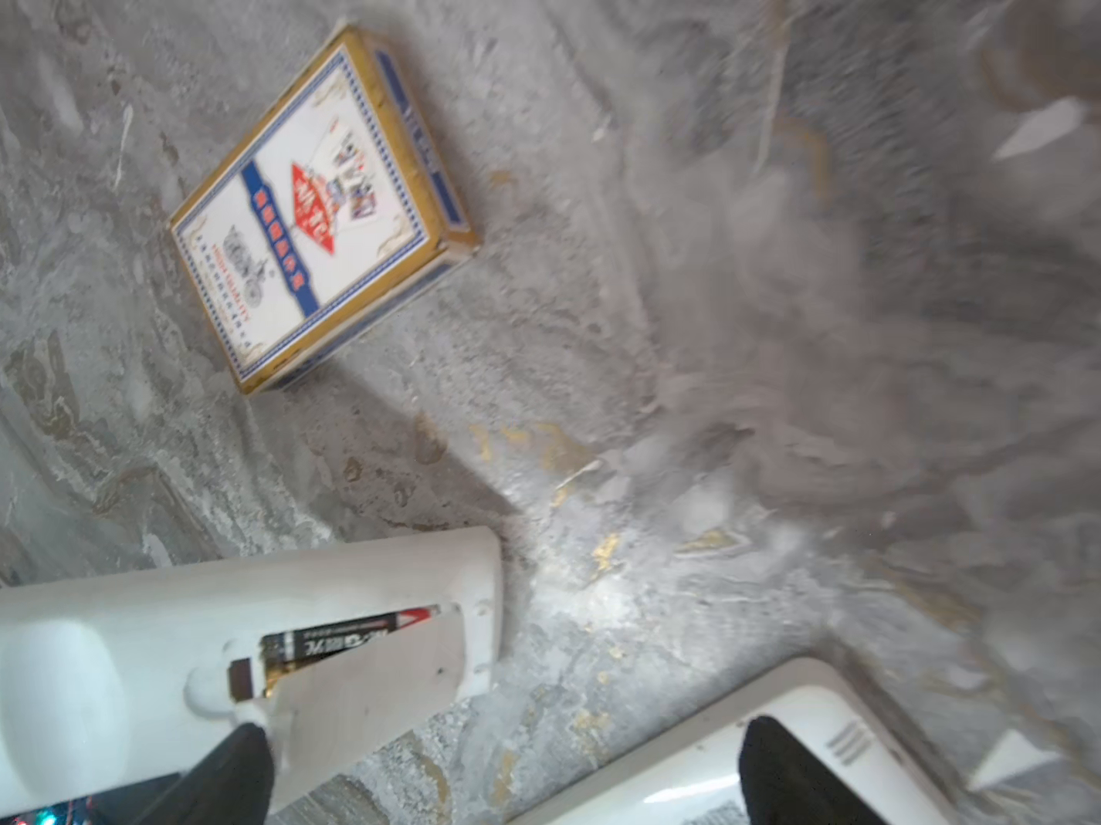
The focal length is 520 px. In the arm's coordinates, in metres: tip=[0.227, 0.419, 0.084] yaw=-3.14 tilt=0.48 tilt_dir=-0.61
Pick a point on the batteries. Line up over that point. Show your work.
Batteries: at (348, 637)
Spot straight below the gripper: (586, 589)
Offset right in the image ≈ -0.051 m
Offset up in the image ≈ -0.001 m
Image right, in the arm's axes = (cos(yaw), sin(yaw)) = (cos(-3.14), sin(-3.14)) = (-1.000, -0.002)
Image up, in the arm's axes = (-sin(yaw), cos(yaw)) = (0.002, -1.000)
Move = offset right × image right + offset up × image up = -0.051 × (-1.000, -0.002) + (-0.001) × (0.002, -1.000) = (0.051, 0.001) m
New position = tip + move = (0.227, 0.419) + (0.051, 0.001) = (0.278, 0.420) m
Length of the move = √(0.051² + 0.001²) = 0.051 m
Lined up before the move (within 0.02 m)? 0.051 ≥ 0.02, so no
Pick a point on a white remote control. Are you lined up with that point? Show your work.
White remote control: at (76, 641)
Spot straight below the gripper: (586, 589)
Offset right in the image ≈ -0.091 m
Offset up in the image ≈ 0.009 m (measured in the arm's xy plane; from this camera angle, the point appears below the landing spot)
Image right, in the arm's axes = (cos(yaw), sin(yaw)) = (cos(-3.14), sin(-3.14)) = (-1.000, -0.002)
Image up, in the arm's axes = (-sin(yaw), cos(yaw)) = (0.002, -1.000)
Move = offset right × image right + offset up × image up = -0.091 × (-1.000, -0.002) + 0.009 × (0.002, -1.000) = (0.091, -0.009) m
New position = tip + move = (0.227, 0.419) + (0.091, -0.009) = (0.318, 0.410) m
Length of the move = √(0.091² + (-0.009)²) = 0.091 m
Lined up (within 0.02 m)? 0.091 ≥ 0.02, so no
